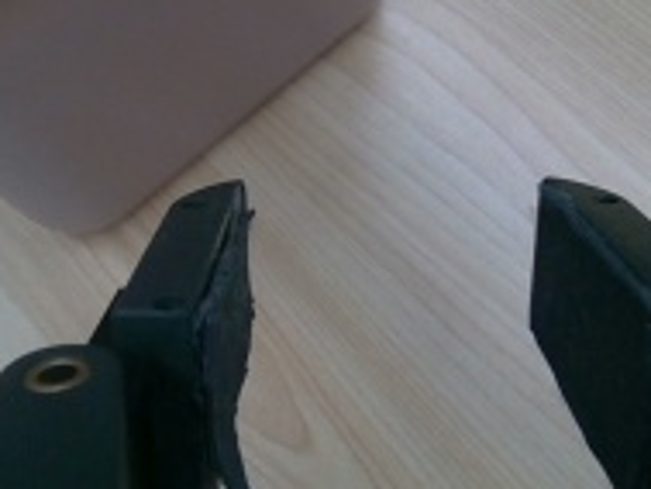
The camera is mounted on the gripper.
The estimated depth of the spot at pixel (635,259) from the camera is 79 mm.
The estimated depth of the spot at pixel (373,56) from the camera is 261 mm.
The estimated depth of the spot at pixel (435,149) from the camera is 251 mm.
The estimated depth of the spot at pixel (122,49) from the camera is 170 mm.
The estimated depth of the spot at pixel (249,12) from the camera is 198 mm.
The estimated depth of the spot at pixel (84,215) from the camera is 223 mm.
